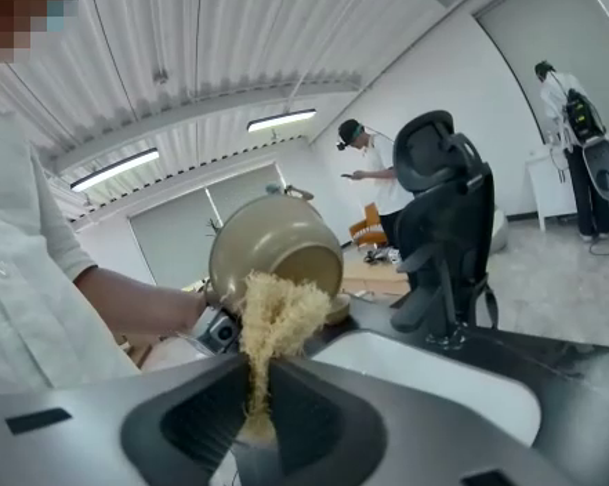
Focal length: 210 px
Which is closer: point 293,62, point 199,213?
Point 293,62
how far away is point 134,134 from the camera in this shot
1.7 m
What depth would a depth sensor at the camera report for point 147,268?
3.2 m
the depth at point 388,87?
3.0 m
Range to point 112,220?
2.9 m
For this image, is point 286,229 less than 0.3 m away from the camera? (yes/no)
Yes
